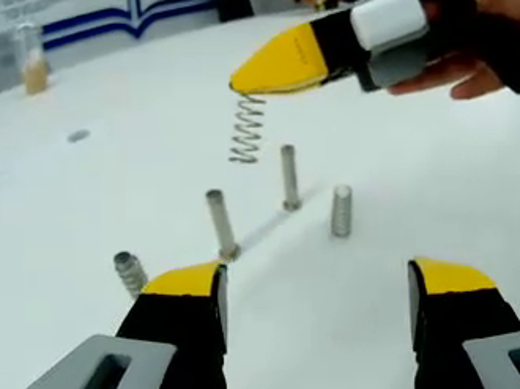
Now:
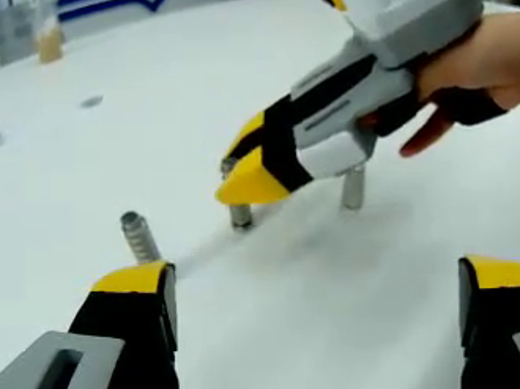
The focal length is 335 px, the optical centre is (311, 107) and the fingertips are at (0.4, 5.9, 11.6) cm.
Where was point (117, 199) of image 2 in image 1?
[108, 236]
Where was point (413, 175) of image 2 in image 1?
[402, 194]
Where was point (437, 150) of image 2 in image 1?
[426, 162]
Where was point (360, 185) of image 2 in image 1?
[348, 213]
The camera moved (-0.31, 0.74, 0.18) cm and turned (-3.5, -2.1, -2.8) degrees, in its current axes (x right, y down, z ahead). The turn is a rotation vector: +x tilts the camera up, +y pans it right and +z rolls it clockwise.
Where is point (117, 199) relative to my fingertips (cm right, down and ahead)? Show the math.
In image 1: (108, 236)
Lens distortion: too large to triangulate
Depth ~ 24.6 cm
Right of the camera ~ -16.7 cm
Down from the camera ~ 7.9 cm
From the fingertips = (right, down, depth) - fingertips = (-16.7, 7.9, 24.6) - (0.4, 5.9, 11.6) = (-17.1, 2.0, 13.0) cm
Between the fingers? no
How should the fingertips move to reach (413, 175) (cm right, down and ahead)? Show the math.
In image 1: (402, 194)
Lens distortion: small
Without the rotation = (402, 194) rotated by (3.5, 2.1, 2.8) degrees = (410, 178)
Shift in x = 410 - 413 = -3 px, too small to triangulate
Depth ~ 27.9 cm
Right of the camera ~ 8.9 cm
Down from the camera ~ 5.9 cm
From the fingertips = (right, down, depth) - fingertips = (8.9, 5.9, 27.9) - (0.4, 5.9, 11.6) = (8.5, 0.0, 16.3) cm
Between the fingers? no
